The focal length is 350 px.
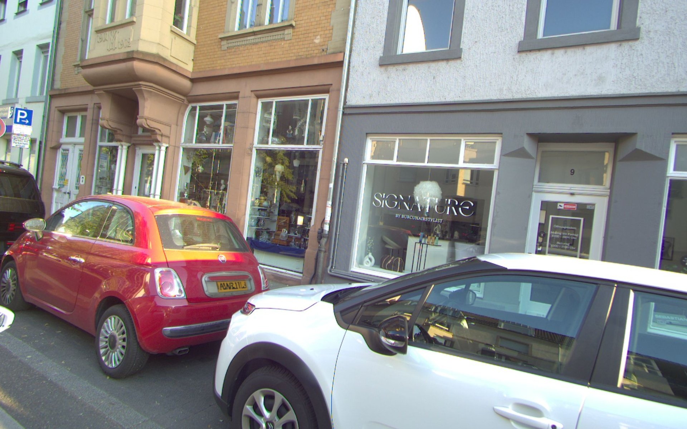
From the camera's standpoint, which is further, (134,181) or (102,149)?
(102,149)

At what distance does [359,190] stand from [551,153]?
326 centimetres

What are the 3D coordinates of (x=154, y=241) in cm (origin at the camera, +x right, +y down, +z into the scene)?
(-170, 15, 315)

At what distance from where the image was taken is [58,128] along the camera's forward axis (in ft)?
40.5

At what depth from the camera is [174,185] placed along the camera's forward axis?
362 inches

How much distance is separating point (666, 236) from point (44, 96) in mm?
18786

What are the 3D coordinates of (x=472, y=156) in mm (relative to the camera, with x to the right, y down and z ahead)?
(2104, -1080, 5846)

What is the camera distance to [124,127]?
962 centimetres

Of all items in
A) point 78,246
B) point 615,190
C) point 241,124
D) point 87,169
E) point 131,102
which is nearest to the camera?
point 78,246

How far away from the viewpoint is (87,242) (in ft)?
11.3

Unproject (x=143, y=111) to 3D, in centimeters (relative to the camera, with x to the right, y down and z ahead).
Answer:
(-488, -263, 853)

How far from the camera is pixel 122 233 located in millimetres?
3386

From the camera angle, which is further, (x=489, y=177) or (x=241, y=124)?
(x=489, y=177)

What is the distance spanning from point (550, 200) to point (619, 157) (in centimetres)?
105

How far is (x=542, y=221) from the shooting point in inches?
224

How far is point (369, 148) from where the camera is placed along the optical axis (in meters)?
6.67

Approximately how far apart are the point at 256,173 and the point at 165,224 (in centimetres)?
507

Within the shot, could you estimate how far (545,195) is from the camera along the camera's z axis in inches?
225

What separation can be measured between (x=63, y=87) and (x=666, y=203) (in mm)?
16395

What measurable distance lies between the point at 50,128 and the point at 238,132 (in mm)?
9045

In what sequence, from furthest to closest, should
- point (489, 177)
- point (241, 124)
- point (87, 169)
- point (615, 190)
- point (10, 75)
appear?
point (10, 75) > point (87, 169) > point (489, 177) > point (241, 124) > point (615, 190)

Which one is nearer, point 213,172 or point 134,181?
point 134,181

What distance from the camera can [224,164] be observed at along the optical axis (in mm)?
15652
